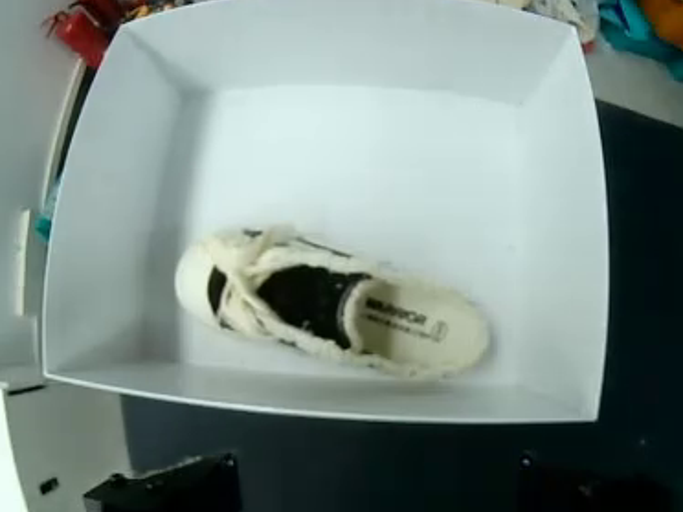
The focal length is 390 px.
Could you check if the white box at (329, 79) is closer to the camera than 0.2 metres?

no

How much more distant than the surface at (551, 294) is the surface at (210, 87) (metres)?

~0.115 metres

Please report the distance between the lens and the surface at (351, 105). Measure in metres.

~0.375 metres

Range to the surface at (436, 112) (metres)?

~0.368 metres

